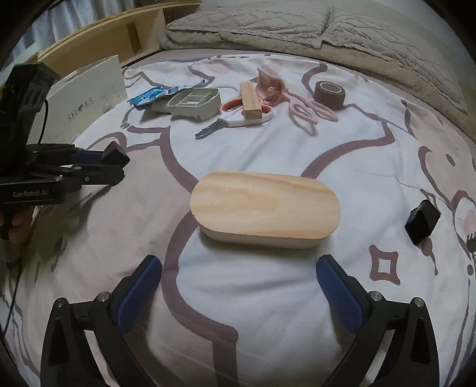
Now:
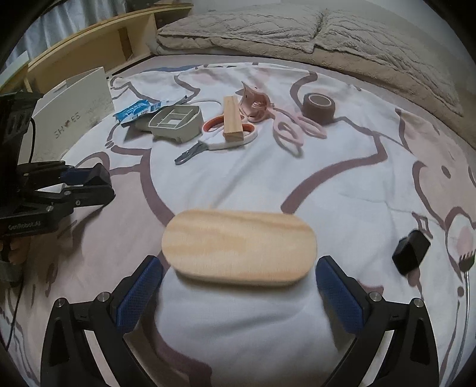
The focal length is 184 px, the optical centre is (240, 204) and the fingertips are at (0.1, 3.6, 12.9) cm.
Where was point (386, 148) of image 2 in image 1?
[393, 132]
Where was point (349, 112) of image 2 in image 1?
[358, 100]
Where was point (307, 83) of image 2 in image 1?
[317, 73]
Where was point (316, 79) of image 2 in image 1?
[326, 69]
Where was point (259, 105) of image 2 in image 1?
[274, 89]
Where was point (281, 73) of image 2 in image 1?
[293, 64]
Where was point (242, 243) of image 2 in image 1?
[269, 203]
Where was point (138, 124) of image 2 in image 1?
[154, 107]
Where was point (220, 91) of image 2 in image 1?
[235, 79]
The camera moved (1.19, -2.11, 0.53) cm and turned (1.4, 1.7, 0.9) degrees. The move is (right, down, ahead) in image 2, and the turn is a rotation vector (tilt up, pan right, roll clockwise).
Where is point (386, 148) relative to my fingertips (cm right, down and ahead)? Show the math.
Same point in image 1: (393, 132)
Lens distortion: too large to triangulate
Depth by eye ≈ 15.9 cm
Right of the camera ≈ 17.4 cm
Down from the camera ≈ -6.7 cm
From the fingertips = (right, down, depth) − fingertips = (17.4, -6.7, 15.9) − (0.1, 3.6, 12.9) = (17.3, -10.3, 3.0) cm
Between the fingers? no
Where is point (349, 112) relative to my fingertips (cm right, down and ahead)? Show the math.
Same point in image 1: (358, 100)
Lens distortion: too large to triangulate
Depth by eye ≈ 19.6 cm
Right of the camera ≈ 15.0 cm
Down from the camera ≈ -12.7 cm
From the fingertips = (right, down, depth) − fingertips = (15.0, -12.7, 19.6) − (0.1, 3.6, 12.9) = (14.9, -16.3, 6.7) cm
Between the fingers? no
